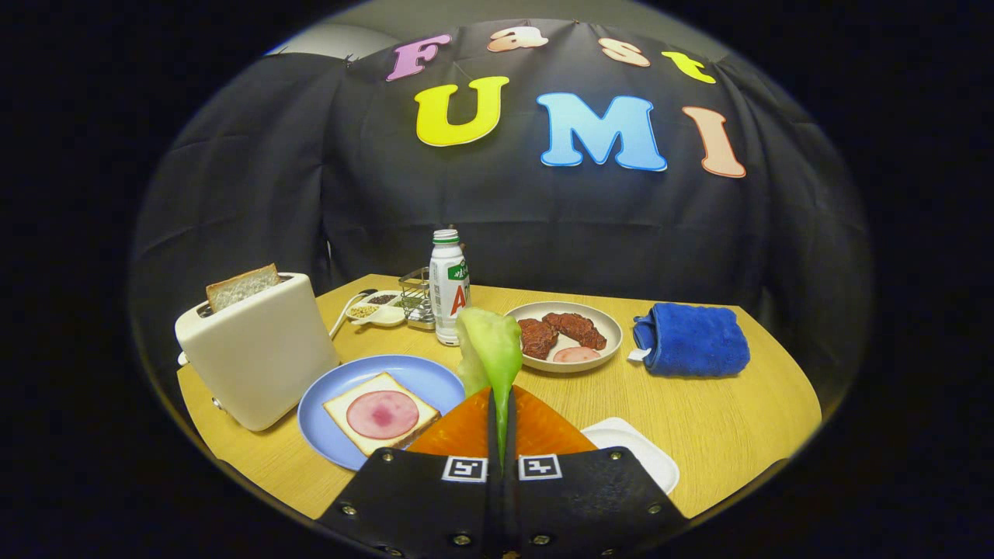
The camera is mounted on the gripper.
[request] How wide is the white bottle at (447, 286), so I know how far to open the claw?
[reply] Maybe 6.2 cm.
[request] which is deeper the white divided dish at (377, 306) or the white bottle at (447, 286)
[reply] The white divided dish, I'd say.
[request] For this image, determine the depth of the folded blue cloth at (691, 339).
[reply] About 27.6 cm from the camera.
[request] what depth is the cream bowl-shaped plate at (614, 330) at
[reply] 39.1 cm from the camera.
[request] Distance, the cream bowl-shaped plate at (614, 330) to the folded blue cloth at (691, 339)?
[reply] They're about 14.1 cm apart.
